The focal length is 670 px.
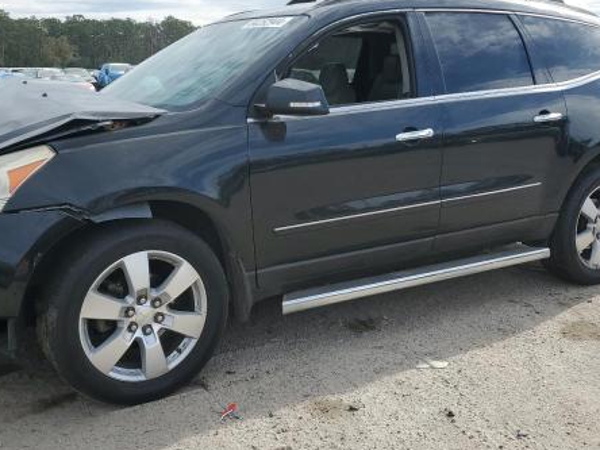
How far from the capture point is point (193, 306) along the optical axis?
3069 millimetres

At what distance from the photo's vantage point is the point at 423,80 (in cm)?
370

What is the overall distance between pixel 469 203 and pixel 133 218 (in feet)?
6.45

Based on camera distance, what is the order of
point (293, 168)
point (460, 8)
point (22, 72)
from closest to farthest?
1. point (293, 168)
2. point (460, 8)
3. point (22, 72)

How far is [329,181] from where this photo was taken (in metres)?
3.33

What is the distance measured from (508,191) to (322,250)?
1312 millimetres

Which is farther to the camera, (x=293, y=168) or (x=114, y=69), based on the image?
(x=114, y=69)

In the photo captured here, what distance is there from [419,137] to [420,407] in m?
1.40

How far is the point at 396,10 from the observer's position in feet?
12.2

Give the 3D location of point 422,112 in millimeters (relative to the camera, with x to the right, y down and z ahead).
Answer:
(658, -605, 3625)

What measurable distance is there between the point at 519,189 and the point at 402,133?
3.20ft

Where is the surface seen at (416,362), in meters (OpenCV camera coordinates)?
(0.59, 0.70, 3.45)

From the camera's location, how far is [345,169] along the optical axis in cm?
336

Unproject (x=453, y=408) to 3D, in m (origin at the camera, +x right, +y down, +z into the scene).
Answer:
(0.68, 0.81, 3.01)

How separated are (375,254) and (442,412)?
0.94 meters

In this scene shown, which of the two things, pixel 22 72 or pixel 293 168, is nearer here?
pixel 293 168

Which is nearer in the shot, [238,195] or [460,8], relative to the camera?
[238,195]

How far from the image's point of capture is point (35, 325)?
9.39 feet

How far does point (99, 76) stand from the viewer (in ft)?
89.7

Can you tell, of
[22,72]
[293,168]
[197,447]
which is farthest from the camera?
[22,72]

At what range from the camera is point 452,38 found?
3865mm

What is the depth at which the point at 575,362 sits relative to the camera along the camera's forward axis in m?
3.48

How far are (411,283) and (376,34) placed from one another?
1.47m
